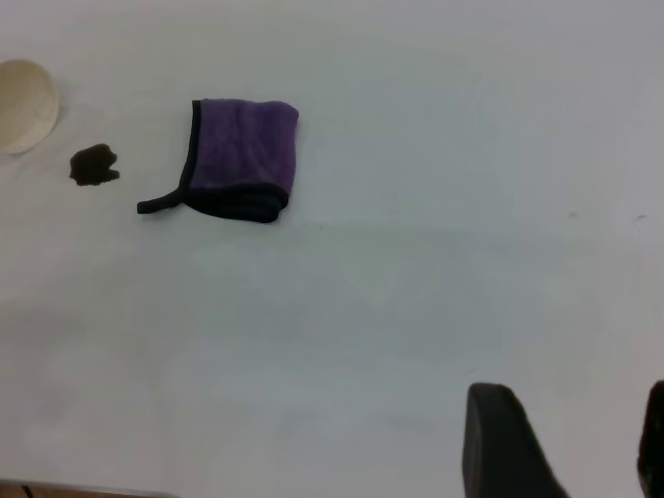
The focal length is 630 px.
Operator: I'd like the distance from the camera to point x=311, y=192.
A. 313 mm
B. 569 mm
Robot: B
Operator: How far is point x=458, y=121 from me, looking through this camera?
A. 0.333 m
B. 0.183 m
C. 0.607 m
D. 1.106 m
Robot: C
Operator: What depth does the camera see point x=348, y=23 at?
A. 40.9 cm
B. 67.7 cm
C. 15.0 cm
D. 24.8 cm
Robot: B
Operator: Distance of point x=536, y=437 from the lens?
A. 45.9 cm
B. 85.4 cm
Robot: A
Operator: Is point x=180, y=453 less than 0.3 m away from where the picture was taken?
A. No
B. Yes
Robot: A
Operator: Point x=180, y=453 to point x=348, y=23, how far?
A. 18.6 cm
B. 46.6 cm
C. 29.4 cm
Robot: B
